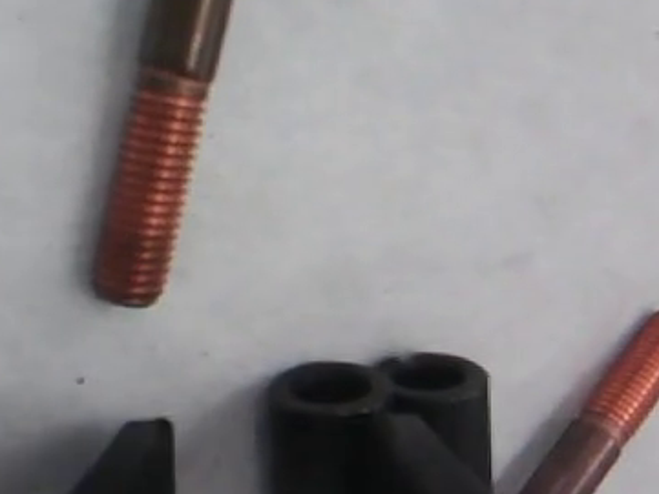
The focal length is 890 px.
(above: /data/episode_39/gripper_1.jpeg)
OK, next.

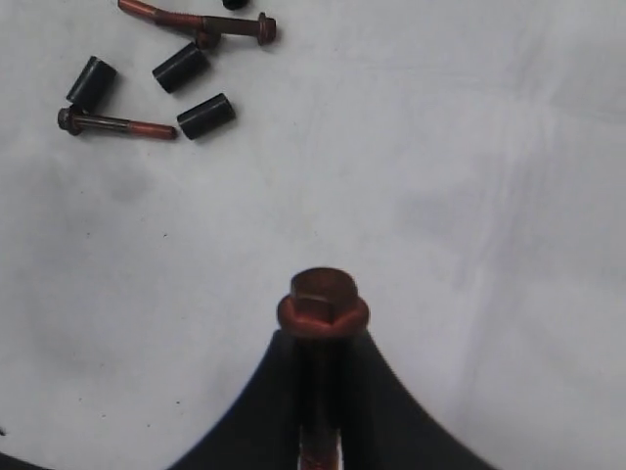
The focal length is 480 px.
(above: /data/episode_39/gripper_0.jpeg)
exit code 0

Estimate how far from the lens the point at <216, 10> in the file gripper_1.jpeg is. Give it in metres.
Roughly 0.106 m.
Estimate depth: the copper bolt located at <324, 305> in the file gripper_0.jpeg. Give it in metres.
Roughly 0.095 m.
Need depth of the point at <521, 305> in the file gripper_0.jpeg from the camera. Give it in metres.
Roughly 0.302 m.
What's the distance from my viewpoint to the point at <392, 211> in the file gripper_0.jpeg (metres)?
Roughly 0.311 m.
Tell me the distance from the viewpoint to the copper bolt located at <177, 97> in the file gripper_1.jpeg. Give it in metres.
Roughly 0.107 m.
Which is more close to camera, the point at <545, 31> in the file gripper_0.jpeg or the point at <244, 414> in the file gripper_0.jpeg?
The point at <244, 414> in the file gripper_0.jpeg.
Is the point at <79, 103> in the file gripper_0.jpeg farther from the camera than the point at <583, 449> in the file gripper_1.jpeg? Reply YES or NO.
YES.
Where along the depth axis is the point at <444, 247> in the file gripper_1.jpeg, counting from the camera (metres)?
Roughly 0.147 m.
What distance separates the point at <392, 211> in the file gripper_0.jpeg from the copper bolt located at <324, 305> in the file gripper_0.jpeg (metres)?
Roughly 0.222 m.
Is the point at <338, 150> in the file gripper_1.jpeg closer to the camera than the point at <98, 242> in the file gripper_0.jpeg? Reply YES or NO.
YES.
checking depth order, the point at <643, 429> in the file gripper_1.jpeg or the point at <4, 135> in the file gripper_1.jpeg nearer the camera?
The point at <4, 135> in the file gripper_1.jpeg.
